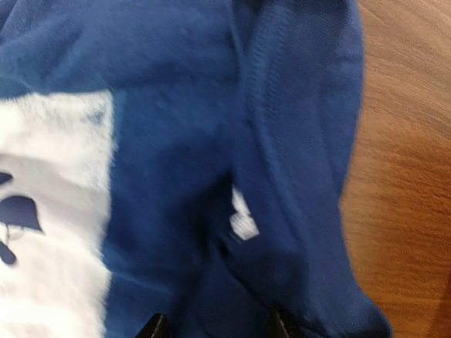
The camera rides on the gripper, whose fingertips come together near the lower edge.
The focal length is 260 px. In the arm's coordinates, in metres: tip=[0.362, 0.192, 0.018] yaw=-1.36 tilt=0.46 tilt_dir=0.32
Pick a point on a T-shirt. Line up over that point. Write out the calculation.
T-shirt: pixel (157, 146)
Spot straight below the gripper: (218, 322)
Offset right in the picture: about -0.022 m
Offset up in the picture: about 0.069 m
Picture right, in the arm's axes = (cos(yaw), sin(yaw)) = (cos(-1.36), sin(-1.36)) = (0.209, -0.978)
Picture up, in the arm's axes = (-sin(yaw), cos(yaw)) = (0.978, 0.209)
Move = offset right * picture right + offset up * picture up = -0.022 * (0.209, -0.978) + 0.069 * (0.978, 0.209) = (0.063, 0.036) m
Goal = tip + move = (0.362, 0.192) + (0.063, 0.036) = (0.425, 0.228) m
Distance to move = sqrt(0.063^2 + 0.036^2) = 0.073 m
Lined up to begin with (within 0.02 m)? 0.073 >= 0.02, so no
